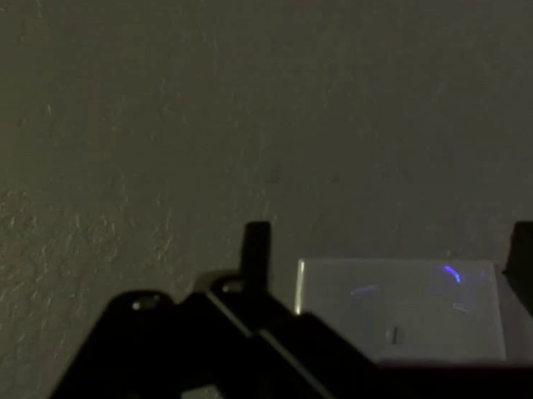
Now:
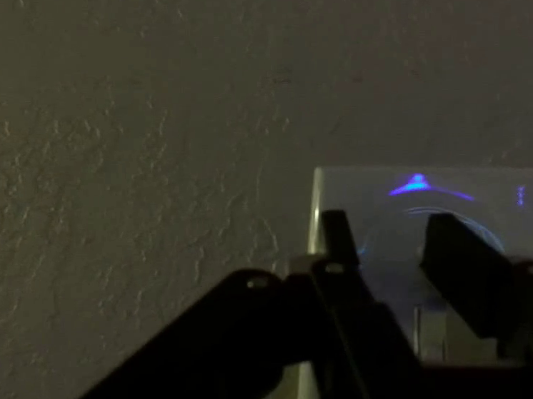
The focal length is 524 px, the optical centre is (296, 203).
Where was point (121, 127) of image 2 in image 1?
[133, 221]
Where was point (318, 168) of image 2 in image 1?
[301, 260]
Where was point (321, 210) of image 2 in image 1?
[303, 297]
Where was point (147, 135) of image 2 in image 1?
[155, 229]
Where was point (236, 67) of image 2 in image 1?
[232, 168]
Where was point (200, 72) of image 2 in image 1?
[202, 173]
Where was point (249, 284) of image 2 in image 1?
on the gripper
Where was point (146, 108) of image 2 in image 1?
[155, 204]
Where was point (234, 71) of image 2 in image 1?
[231, 172]
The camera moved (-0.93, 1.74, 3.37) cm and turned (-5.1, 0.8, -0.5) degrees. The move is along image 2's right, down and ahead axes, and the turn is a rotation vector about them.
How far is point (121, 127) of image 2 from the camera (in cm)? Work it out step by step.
In image 1: (133, 221)
Lens distortion: small
With the camera's turn undone = (133, 221) rotated by (5.1, -0.8, 0.5) degrees = (125, 173)
Shift in y = 173 - 127 = 46 px
Pixels from centre = 173 - 203 = -30 px
Depth = (focal length * move down - pixels from centre * move ahead) / shift = (524 * 1.74 - (-30) * 3.37) / 46 = (911.76 - (-101.1)) / 46 = 1012.86 / 46 = 22.0 cm
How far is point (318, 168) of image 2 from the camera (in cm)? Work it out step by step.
In image 1: (301, 260)
Lens distortion: small
With the camera's turn undone = (301, 260) rotated by (5.1, -0.8, 0.5) degrees = (293, 213)
Shift in y = 213 - 168 = 45 px
Pixels from centre = 213 - 203 = 10 px
Depth = (focal length * move down - pixels from centre * move ahead) / shift = (524 * 1.74 - 10 * 3.37) / 45 = (911.76 - 33.7) / 45 = 878.06 / 45 = 19.5 cm
